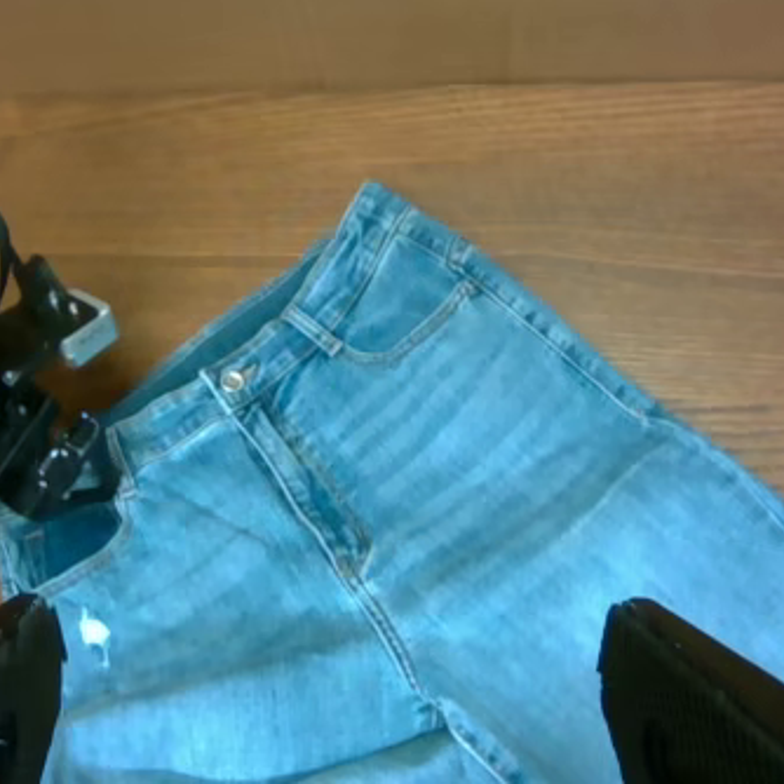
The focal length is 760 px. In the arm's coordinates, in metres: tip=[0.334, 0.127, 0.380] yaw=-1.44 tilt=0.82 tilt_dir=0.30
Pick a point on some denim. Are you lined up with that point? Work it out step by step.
Denim: at (411, 487)
Going straight down, the gripper lands at: (444, 658)
Offset right in the picture ≈ -0.017 m
Offset up in the picture ≈ 0.101 m
Picture right, in the arm's axes = (cos(yaw), sin(yaw)) = (cos(-1.44), sin(-1.44)) = (0.130, -0.991)
Picture up, in the arm's axes = (-sin(yaw), cos(yaw)) = (0.991, 0.130)
Move = offset right × picture right + offset up × picture up = -0.017 × (0.130, -0.991) + 0.101 × (0.991, 0.130) = (0.098, 0.030) m
Goal = tip + move = (0.334, 0.127) + (0.098, 0.030) = (0.432, 0.157) m
Distance to move = √(0.098² + 0.030²) = 0.102 m
Lined up (within 0.02 m)? 0.102 ≥ 0.02, so no
